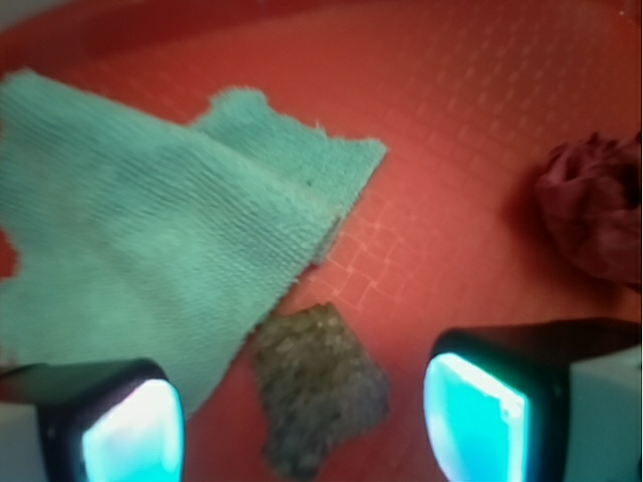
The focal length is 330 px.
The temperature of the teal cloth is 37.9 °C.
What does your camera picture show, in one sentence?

It shows a gripper over a red surface holding a teal cloth, a rough rock-like lump and a dark red crumpled ball.

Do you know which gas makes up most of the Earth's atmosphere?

Nitrogen

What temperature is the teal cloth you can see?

The teal cloth is at 37.9 °C.

Is distance camera to the teal cloth seen at (152, 241) smaller than 3 in?

No.

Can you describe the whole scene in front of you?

A teal cloth lies folded over on a red, textured surface, with a rough grey-brown lump that looks like a rock next to it. A dark red crumpled ball sits at the right side. Two gripper fingers with bright cyan, glowing-looking areas reach in from the bottom of the view.

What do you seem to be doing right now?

I seem to be reaching toward the rough, rock-like lump, perhaps to pick it up.

please estimate depth for the spot at pixel (95, 78)

About 5.7 in.

Distance of the rock seen at (320, 387) relative to the teal cloth seen at (152, 241)?

About 3.5 in.

